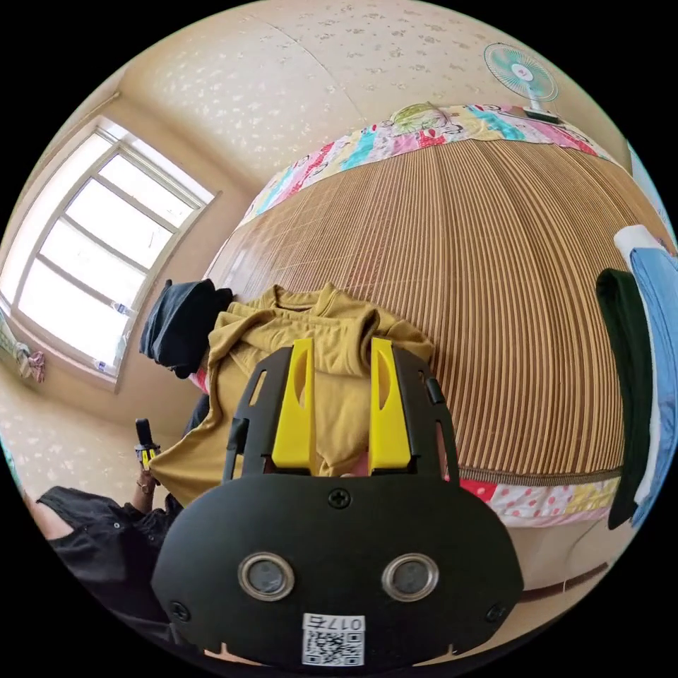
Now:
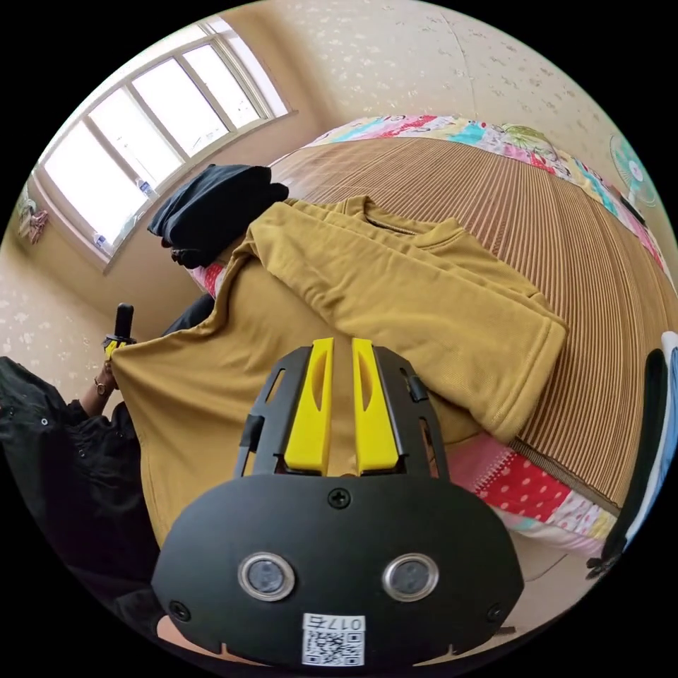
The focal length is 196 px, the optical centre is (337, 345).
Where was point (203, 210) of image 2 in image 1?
[175, 334]
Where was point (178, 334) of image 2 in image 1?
[191, 433]
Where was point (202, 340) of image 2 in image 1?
[210, 433]
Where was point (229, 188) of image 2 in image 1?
[186, 310]
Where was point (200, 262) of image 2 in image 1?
[190, 371]
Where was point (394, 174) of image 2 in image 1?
[298, 241]
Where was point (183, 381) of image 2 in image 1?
[207, 464]
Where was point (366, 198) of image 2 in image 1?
[275, 287]
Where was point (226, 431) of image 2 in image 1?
hidden
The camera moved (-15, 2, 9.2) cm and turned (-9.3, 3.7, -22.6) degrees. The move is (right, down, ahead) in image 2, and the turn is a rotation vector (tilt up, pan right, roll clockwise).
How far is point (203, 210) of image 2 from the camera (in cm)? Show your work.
Same point in image 1: (175, 334)
Lens distortion: too large to triangulate
Depth by eye ~ 36.2 cm
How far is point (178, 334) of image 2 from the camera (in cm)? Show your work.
Same point in image 1: (191, 433)
Lens distortion: too large to triangulate
Depth by eye ~ 33.9 cm
